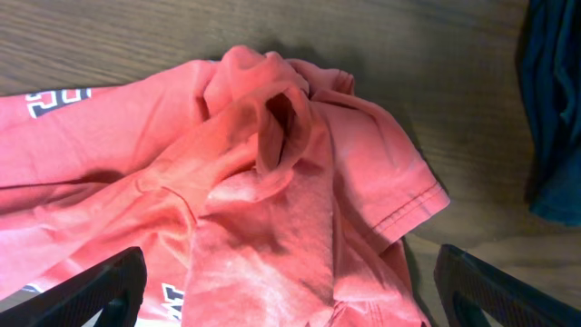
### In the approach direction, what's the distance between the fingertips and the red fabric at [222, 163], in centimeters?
9.4 cm

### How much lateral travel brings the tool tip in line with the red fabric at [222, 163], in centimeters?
left by 4.1 cm

